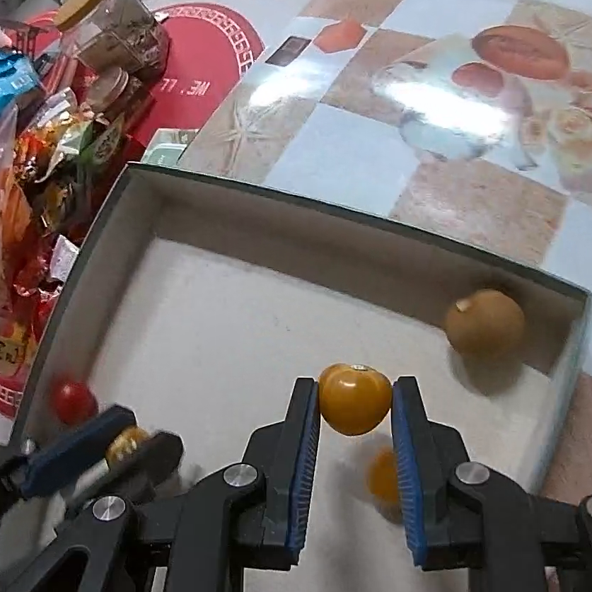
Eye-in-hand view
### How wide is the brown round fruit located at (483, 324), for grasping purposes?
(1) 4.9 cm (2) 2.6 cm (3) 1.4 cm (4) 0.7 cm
2

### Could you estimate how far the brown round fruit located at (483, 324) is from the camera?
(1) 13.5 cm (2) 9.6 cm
1

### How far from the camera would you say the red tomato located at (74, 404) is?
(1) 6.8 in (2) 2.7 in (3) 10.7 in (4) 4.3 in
1

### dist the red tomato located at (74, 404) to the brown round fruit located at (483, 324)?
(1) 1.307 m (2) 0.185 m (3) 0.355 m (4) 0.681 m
2

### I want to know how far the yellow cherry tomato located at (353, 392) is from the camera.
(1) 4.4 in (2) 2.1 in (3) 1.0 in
1

